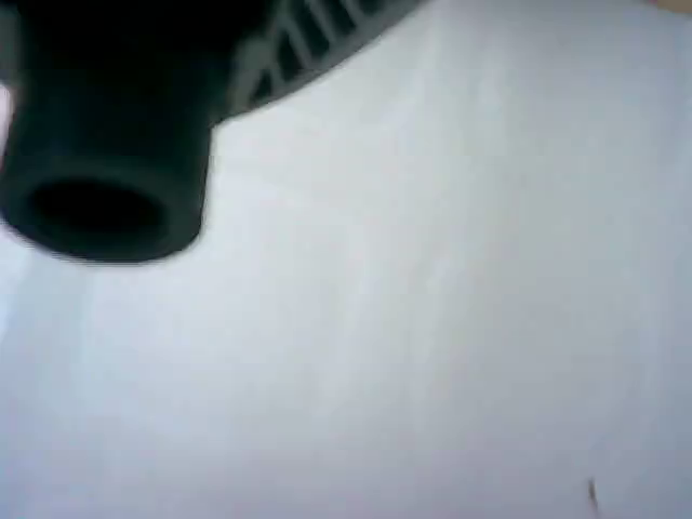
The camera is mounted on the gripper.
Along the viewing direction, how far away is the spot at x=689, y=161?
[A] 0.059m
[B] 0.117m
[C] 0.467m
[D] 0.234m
D
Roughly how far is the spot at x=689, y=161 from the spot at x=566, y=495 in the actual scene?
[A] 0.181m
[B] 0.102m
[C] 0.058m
A
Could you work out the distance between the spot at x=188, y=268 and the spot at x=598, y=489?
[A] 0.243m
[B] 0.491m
A
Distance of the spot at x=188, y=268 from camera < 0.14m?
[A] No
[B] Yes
A
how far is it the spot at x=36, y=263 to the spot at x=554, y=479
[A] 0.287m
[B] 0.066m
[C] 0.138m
A
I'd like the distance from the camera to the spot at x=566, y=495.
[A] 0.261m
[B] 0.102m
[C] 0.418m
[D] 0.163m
A
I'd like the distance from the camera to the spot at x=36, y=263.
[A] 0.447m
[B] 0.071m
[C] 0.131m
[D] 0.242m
D
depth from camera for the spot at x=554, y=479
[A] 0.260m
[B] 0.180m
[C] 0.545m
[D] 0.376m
A
